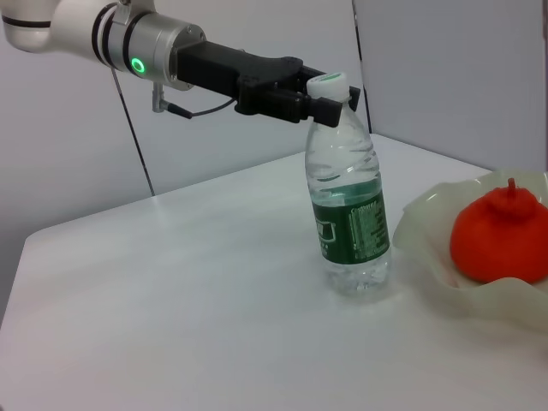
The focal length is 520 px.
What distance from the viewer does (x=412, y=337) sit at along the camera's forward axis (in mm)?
392

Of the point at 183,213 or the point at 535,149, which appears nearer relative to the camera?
the point at 535,149

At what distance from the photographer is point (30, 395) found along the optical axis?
41.7cm

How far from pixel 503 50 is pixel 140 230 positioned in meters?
0.50

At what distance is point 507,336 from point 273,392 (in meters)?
0.17

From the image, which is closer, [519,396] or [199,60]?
[519,396]

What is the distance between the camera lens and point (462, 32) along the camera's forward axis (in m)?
0.63

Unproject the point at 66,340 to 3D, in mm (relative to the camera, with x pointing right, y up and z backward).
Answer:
(-196, -123, -482)

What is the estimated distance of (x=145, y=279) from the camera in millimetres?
565

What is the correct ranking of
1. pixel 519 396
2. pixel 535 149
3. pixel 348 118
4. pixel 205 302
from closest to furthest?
1. pixel 519 396
2. pixel 348 118
3. pixel 205 302
4. pixel 535 149

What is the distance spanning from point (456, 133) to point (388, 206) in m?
0.17

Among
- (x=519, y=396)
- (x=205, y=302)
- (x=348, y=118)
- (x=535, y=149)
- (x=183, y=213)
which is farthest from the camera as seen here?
(x=183, y=213)

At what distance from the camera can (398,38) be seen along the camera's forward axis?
763 mm

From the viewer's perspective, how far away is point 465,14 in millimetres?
621

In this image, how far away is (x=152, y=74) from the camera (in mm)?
427

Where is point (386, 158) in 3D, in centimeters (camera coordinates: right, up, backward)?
(16.1, 7.2, -78.1)

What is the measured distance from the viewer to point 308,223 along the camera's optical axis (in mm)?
618

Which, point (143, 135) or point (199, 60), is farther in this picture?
point (143, 135)

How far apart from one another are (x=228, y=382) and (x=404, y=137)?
0.56m

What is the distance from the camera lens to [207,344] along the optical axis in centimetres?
43.3

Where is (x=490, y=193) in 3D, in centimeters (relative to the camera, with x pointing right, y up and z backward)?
(17.4, 1.1, -43.1)

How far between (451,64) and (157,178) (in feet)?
1.53

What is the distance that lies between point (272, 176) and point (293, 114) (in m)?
0.42
